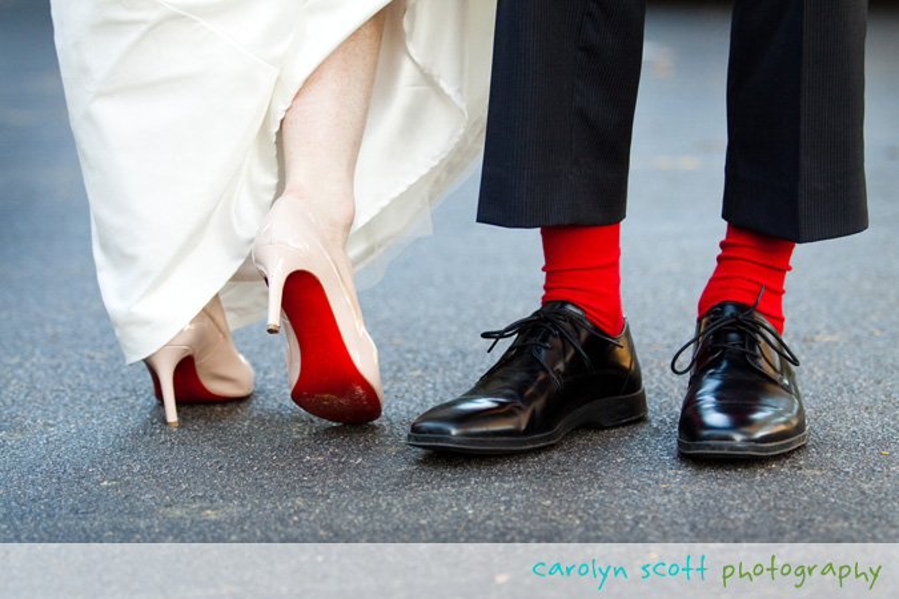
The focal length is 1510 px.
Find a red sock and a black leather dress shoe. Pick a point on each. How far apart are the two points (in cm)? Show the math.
Red sock: pixel (585, 272), depth ≈ 164.4 cm
Black leather dress shoe: pixel (541, 389), depth ≈ 155.9 cm
Gap in the image plane ≈ 13.4 cm
Depth gap = 164.4 − 155.9 = 8.5 cm
Total distance = √(gap in the image plane² + depth gap²) = √(13.4² + 8.5²) = 15.9 cm
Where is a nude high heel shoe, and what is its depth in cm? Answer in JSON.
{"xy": [317, 316], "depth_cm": 154.2}
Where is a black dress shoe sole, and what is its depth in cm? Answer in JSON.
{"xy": [542, 439], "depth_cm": 154.7}
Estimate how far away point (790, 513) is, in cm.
138.2
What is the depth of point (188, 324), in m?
1.673
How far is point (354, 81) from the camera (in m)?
1.655
